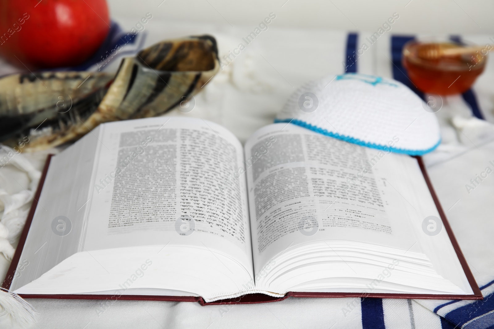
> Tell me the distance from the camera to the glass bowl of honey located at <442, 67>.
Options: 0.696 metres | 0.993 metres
0.696 metres
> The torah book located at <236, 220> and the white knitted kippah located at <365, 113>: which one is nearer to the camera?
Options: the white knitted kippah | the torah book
the torah book
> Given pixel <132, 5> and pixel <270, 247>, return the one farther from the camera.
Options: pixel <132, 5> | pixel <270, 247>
pixel <132, 5>
